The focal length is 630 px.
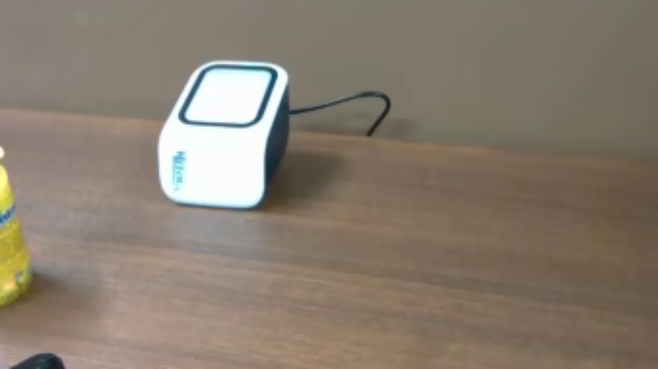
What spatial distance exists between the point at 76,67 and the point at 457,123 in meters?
0.43

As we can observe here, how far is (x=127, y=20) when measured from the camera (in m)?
0.68

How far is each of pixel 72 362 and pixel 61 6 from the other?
1.484 ft

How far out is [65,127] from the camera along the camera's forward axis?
69.8 centimetres

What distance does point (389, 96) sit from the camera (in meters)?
0.64

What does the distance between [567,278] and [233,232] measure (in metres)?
0.25

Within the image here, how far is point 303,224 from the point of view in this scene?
0.51 metres

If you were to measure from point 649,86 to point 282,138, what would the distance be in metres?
0.35

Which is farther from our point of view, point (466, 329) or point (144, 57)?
point (144, 57)

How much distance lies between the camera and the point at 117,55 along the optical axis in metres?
0.70

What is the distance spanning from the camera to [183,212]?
1.730 ft

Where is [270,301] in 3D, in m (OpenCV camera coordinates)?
(-0.037, 0.076, 0.419)

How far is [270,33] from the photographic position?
2.115ft

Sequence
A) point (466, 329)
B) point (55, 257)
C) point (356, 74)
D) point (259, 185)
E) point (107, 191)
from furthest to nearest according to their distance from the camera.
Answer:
1. point (356, 74)
2. point (107, 191)
3. point (259, 185)
4. point (55, 257)
5. point (466, 329)

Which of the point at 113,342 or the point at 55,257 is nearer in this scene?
the point at 113,342

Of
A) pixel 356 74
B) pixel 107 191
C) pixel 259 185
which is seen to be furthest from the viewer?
pixel 356 74

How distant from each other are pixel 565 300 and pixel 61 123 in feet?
1.84

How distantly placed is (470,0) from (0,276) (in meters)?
0.44

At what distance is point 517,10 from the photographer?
0.57 m

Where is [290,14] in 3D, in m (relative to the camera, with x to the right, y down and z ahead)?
(-0.038, -0.171, 0.629)

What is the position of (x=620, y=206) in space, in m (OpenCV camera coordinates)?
(0.244, 0.019, 0.512)

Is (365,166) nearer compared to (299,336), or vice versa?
(299,336)

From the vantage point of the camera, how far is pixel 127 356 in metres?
0.38
